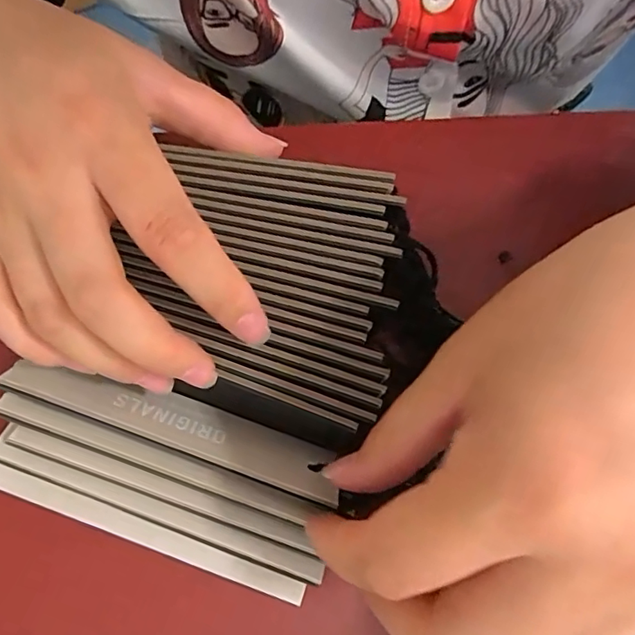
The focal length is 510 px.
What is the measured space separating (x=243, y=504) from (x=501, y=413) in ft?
0.30

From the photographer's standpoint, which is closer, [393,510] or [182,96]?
[393,510]

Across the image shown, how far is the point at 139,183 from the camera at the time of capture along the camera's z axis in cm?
13.5

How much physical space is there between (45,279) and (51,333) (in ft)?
0.05

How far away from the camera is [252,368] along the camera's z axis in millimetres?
178

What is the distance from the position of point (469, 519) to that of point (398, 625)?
46 millimetres

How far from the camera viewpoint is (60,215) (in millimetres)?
133

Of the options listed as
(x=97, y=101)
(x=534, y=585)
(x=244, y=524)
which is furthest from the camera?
(x=244, y=524)

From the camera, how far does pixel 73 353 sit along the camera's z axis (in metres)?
0.15

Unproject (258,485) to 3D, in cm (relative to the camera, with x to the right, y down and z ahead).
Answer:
(-2.2, 5.9, 16.9)

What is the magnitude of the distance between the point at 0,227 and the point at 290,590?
6.15 inches

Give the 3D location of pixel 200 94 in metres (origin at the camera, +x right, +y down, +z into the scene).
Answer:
(-0.045, -0.079, 0.186)

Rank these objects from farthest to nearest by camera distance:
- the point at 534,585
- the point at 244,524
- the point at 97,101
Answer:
the point at 244,524, the point at 97,101, the point at 534,585

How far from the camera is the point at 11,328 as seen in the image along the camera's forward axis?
0.476ft

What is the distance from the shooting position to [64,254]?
0.13m

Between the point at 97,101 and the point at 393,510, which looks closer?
the point at 393,510

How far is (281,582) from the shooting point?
174mm

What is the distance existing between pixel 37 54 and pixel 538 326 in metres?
0.16

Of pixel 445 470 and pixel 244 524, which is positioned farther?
pixel 244 524

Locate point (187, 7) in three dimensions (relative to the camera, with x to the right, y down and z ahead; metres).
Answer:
(-0.060, -0.134, 0.230)

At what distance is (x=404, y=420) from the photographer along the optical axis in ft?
0.49

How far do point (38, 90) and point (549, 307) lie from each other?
14.9cm

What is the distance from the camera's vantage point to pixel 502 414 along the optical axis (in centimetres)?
11.4
